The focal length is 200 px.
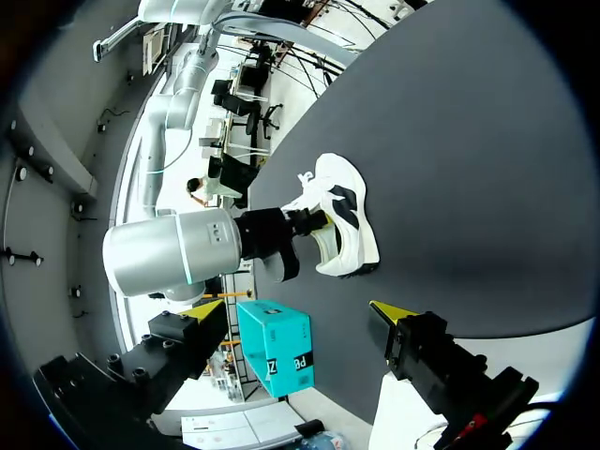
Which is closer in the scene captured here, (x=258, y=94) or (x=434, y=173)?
(x=434, y=173)

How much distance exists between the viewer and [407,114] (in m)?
0.291

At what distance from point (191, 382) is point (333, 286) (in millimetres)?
3826

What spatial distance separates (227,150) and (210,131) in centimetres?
71.1

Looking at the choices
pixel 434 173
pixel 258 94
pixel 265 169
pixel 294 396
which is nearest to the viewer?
pixel 434 173

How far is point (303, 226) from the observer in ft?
1.082

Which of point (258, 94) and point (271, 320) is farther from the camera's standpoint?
point (258, 94)

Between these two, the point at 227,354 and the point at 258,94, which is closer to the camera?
the point at 227,354

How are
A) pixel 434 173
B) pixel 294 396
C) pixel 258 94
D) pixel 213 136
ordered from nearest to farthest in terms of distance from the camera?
pixel 434 173, pixel 294 396, pixel 213 136, pixel 258 94

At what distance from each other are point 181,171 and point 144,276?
3703mm

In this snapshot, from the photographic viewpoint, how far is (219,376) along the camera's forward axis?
2.626 meters

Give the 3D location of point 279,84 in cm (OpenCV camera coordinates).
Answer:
(-33.7, -269.1, 294.5)

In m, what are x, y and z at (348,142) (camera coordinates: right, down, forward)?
(0.125, -0.218, 0.447)

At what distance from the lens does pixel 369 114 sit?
376mm

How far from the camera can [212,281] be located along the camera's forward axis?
258.5cm

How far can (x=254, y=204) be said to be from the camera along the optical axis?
44.48 inches

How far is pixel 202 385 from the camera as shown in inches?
96.51

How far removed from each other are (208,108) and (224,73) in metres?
1.224

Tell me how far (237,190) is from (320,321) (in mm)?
2177

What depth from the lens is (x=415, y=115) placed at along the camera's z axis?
275 mm

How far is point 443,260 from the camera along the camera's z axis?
0.812ft

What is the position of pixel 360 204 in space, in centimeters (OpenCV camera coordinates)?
(13.0, -5.2, 39.7)

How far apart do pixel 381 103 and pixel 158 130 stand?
622 millimetres
